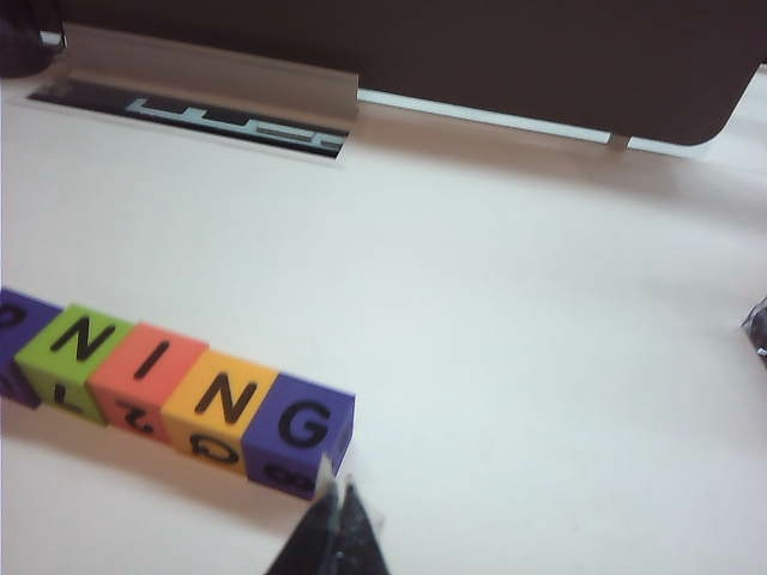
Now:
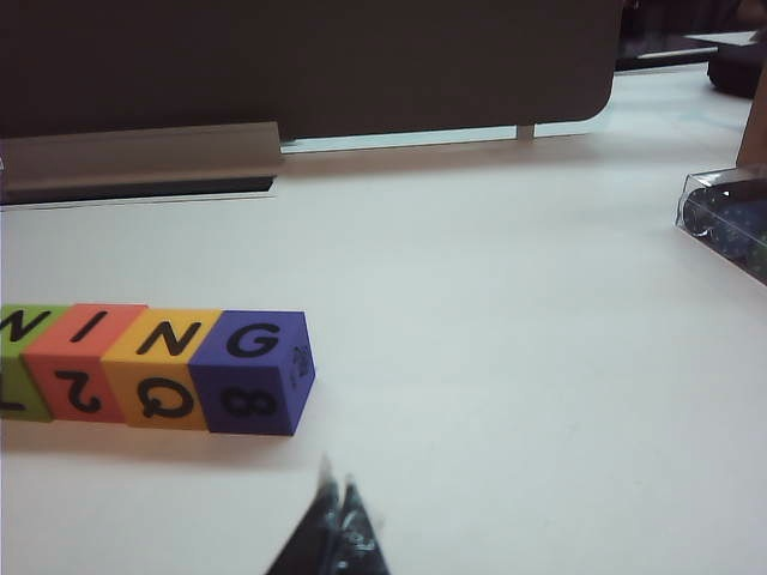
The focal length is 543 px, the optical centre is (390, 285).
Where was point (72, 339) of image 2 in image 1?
[135, 375]
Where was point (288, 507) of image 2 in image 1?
out of view
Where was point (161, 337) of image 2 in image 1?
[218, 394]
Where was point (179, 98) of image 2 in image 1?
[261, 23]
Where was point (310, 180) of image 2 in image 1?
[381, 151]
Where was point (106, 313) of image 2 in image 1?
[168, 344]
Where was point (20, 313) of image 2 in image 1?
[87, 321]
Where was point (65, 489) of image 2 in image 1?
[115, 515]
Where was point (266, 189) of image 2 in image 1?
[334, 156]
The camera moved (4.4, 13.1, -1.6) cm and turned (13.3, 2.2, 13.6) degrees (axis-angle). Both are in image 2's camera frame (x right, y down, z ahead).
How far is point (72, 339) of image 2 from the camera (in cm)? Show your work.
Match in image 1: (135, 375)
Lens distortion: small
Corrected for the turn = (135, 375) rotated by (-13.3, -2.2, -13.6) degrees = (134, 583)
Disparity in y = 583 - 339 = 244 px
Pixels from centre = 583 - 285 = 298 px
Depth = (focal length * move down - pixels from centre * move ahead) / disparity = (543 * 13.1 - 298 * (-1.6)) / 244 = (7113.3 - (-476.8)) / 244 = 7590.1 / 244 = 31.1 cm
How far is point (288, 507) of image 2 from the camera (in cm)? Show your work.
Match in image 1: out of view, so can't triangulate
Depth: about 26.9 cm
